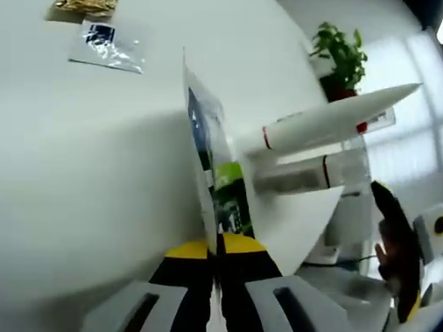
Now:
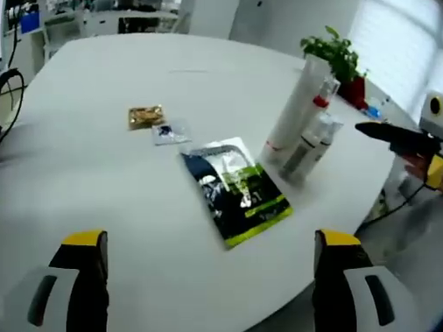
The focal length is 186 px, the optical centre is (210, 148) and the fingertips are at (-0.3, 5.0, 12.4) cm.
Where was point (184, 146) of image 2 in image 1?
[121, 78]
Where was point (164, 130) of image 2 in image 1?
[99, 33]
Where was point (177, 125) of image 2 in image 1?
[128, 33]
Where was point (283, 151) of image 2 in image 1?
[273, 153]
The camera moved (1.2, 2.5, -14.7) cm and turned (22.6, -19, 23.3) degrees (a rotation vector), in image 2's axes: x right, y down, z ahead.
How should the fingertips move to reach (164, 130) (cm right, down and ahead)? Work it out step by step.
Match in image 1: (99, 33)
Lens distortion: too large to triangulate
Depth: about 31.2 cm
Right of the camera: about -8.0 cm
Down from the camera: about -3.2 cm
From the fingertips = (right, down, depth) - fingertips = (-8.0, -3.2, 31.2) - (-0.3, 5.0, 12.4) = (-7.7, -8.2, 18.8) cm
Would the fingertips close on that exact spot? no
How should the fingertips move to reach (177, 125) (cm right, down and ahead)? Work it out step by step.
Match in image 1: (128, 33)
Lens distortion: too large to triangulate
Depth: about 32.8 cm
Right of the camera: about -5.9 cm
Down from the camera: about -4.2 cm
From the fingertips = (right, down, depth) - fingertips = (-5.9, -4.2, 32.8) - (-0.3, 5.0, 12.4) = (-5.6, -9.2, 20.4) cm
Would the fingertips close on that exact spot? no
